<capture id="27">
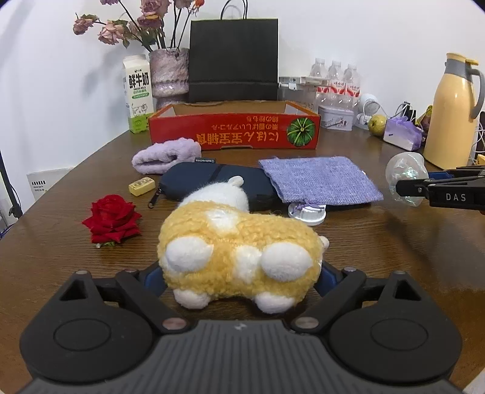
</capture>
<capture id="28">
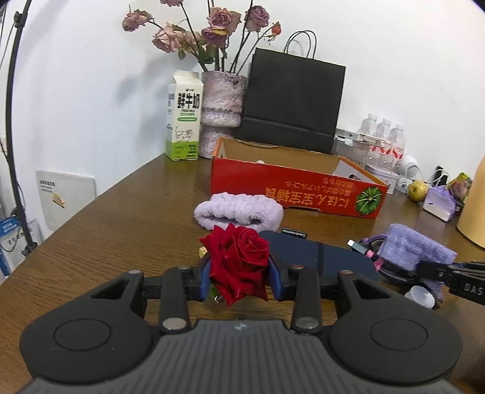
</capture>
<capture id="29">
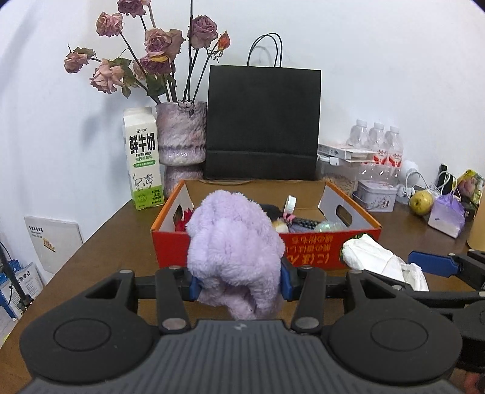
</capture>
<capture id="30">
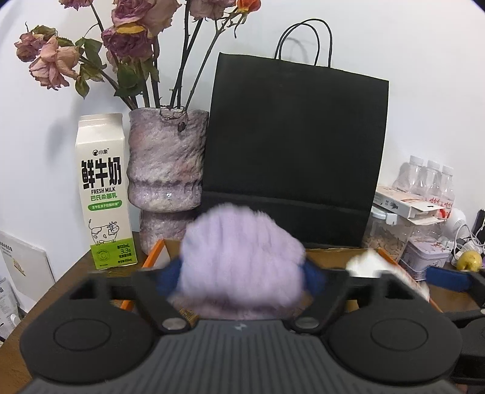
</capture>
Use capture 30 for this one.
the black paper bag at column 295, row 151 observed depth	29.3 cm
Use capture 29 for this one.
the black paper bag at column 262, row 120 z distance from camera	47.4 cm
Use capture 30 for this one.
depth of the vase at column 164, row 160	28.7 cm
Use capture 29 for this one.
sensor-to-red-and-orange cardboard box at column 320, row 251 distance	29.2 cm
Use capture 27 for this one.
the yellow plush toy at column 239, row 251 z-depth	10.2 cm
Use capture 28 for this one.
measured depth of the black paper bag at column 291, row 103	54.1 cm
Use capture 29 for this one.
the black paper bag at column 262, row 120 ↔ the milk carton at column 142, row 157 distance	27.6 cm
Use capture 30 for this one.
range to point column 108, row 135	25.9 cm
